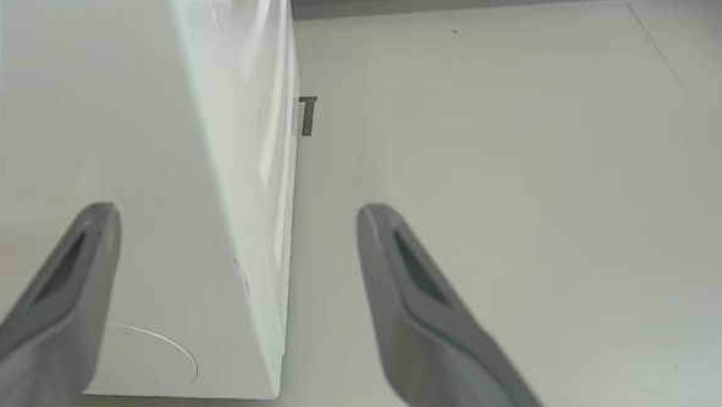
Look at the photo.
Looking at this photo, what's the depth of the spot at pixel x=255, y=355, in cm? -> 42.2 cm
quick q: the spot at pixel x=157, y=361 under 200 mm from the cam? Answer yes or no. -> no
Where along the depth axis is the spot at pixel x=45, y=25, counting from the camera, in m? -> 0.234 m
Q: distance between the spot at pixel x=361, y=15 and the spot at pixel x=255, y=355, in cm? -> 67.1 cm
